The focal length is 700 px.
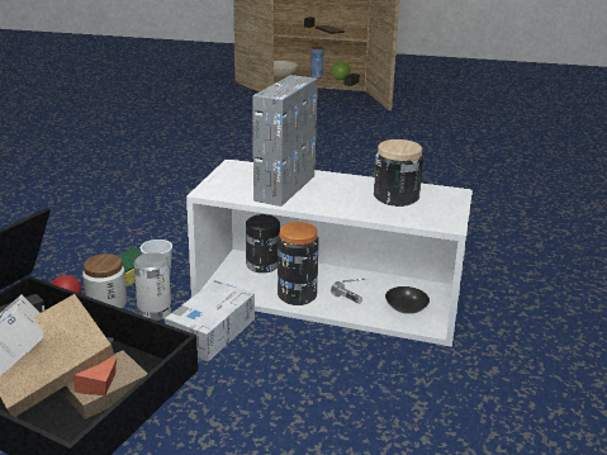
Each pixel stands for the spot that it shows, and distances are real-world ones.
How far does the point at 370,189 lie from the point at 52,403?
0.696 metres

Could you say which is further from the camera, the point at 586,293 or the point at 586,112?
the point at 586,112

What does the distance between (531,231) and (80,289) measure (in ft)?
3.557

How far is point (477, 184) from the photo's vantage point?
202.6 centimetres

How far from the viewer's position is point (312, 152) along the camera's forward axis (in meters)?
1.409

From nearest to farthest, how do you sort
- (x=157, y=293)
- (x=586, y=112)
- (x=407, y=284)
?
1. (x=157, y=293)
2. (x=407, y=284)
3. (x=586, y=112)

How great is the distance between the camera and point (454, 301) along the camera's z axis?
1.289 m

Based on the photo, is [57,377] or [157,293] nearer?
[57,377]

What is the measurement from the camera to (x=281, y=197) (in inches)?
51.46

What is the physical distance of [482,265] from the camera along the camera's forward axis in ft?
5.275

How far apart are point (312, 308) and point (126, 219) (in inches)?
24.28

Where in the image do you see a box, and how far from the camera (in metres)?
(214, 317), 1.291 metres

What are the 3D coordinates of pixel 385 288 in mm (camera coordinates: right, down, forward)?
(173, 127, 1488)

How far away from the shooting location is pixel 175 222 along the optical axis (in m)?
1.766

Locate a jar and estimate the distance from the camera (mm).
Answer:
(298,262), 1370 mm

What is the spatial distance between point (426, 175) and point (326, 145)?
0.379 meters

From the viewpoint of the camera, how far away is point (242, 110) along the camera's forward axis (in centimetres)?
260.7

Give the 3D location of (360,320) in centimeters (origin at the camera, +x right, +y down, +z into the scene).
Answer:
(11.1, 17.9, 138.2)

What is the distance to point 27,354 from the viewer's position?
3.682 feet
